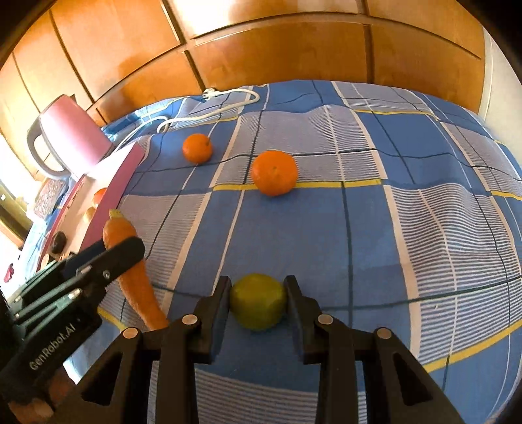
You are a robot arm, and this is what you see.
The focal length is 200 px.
If the arm swaps the places of the carrot at [134, 283] and the green round fruit at [258, 298], which way does the green round fruit at [258, 298] travel in the image, left or right?
Answer: left
Of the large orange mandarin at [274, 173] and the green round fruit at [258, 298], is the large orange mandarin at [274, 173] the one that isn't nearer the camera?
Answer: yes
If the large orange mandarin at [274, 173] is ranked as more distant from the camera than the green round fruit at [258, 298], is that ranking correct or wrong?
Answer: correct
If the large orange mandarin at [274, 173] and the carrot at [134, 283] traded places, would the carrot at [134, 283] end up to the right or left of the large orange mandarin at [274, 173]?
Answer: right
